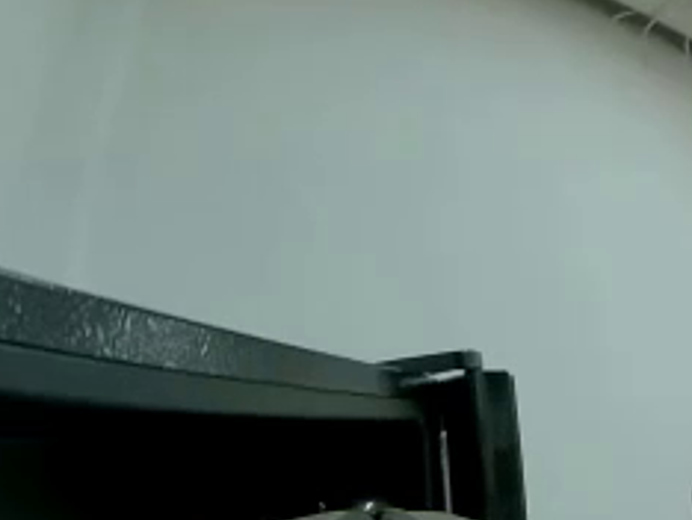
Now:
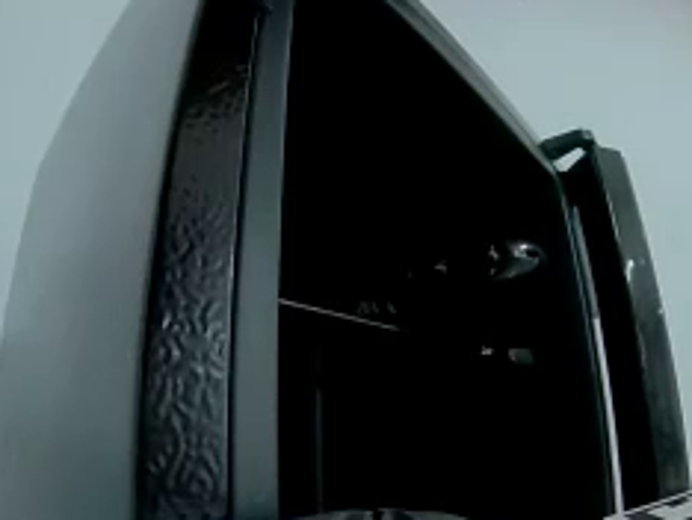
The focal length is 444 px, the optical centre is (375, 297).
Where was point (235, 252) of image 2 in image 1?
moved
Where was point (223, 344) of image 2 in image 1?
moved
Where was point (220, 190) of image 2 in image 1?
moved
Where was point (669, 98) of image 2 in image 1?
[586, 174]
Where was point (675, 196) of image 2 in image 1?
[580, 283]
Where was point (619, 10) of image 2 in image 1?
[546, 71]
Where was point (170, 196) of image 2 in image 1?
moved
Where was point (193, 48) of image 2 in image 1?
moved
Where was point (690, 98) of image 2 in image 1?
[608, 174]
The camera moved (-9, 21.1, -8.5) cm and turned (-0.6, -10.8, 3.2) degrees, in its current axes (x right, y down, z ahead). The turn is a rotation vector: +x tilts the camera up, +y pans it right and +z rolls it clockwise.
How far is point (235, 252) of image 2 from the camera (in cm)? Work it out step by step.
Same point in image 1: it moved, so can't triangulate
Estimated depth ≈ 11.5 cm
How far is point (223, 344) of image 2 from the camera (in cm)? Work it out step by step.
Same point in image 1: it moved, so can't triangulate
Estimated depth ≈ 10.9 cm
